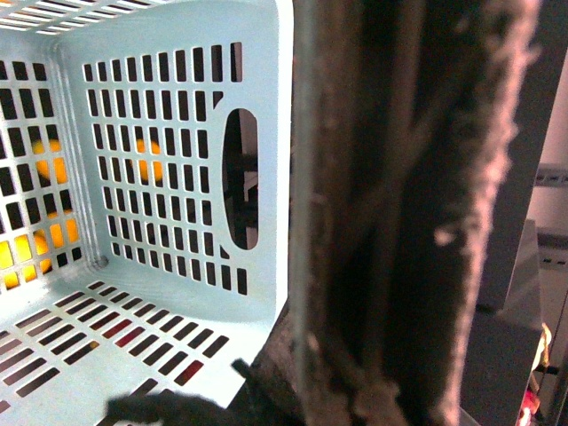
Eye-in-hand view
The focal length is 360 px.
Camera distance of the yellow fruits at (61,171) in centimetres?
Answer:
Approx. 32.1 cm
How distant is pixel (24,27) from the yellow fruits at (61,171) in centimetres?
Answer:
Approx. 11.5 cm
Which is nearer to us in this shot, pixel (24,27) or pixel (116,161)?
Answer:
Pixel (24,27)
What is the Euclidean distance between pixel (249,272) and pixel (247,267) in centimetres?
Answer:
Approx. 0.4 cm
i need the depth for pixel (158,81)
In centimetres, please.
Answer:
Approx. 27.5 cm
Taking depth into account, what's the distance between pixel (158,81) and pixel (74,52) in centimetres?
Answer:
Approx. 8.3 cm
